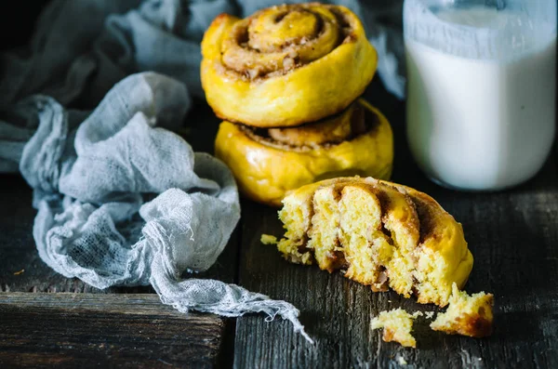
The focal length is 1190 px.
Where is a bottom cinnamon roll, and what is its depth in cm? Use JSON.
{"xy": [306, 152], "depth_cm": 55.8}
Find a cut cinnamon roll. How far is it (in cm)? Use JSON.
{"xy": [378, 237], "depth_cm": 51.1}
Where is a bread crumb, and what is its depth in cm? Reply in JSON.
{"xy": [466, 314], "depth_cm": 49.0}
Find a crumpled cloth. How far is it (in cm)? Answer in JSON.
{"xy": [122, 205], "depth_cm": 57.4}
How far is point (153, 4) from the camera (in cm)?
69.1
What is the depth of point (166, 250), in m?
0.522
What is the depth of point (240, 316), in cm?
51.0
